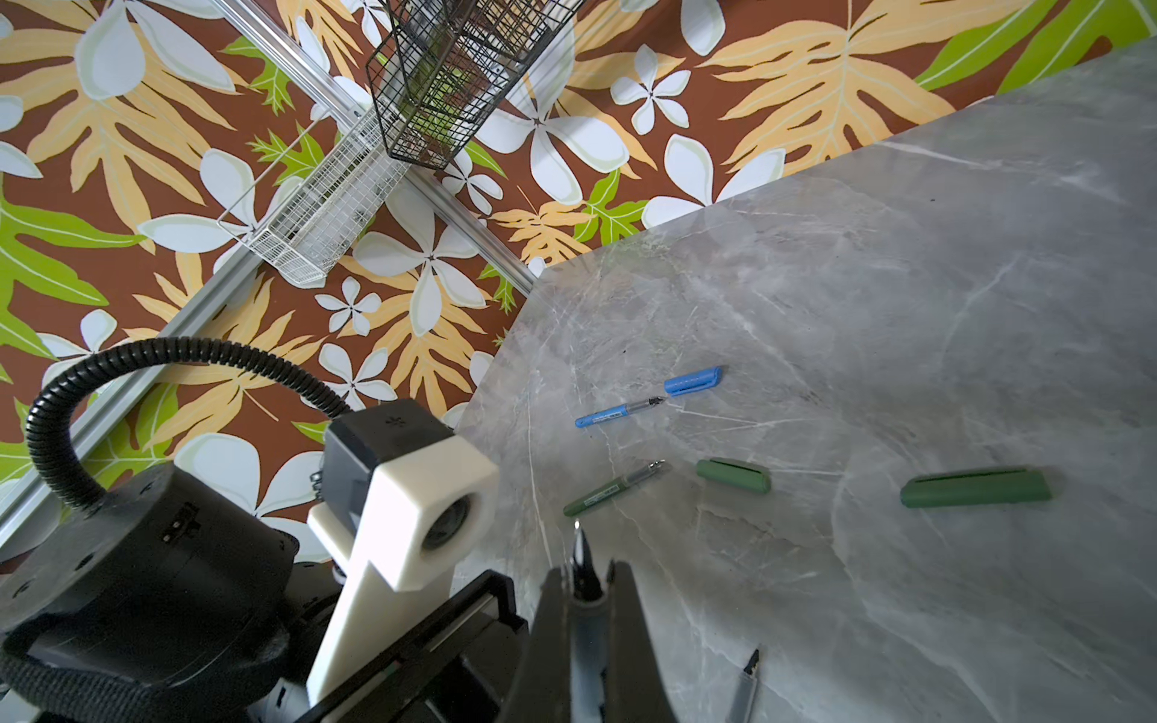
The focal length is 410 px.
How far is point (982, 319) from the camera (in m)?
0.26
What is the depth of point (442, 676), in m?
0.14
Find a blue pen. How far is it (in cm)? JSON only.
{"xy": [617, 411], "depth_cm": 44.5}
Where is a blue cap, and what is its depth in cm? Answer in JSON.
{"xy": [691, 382], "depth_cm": 39.2}
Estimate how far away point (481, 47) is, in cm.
51.1
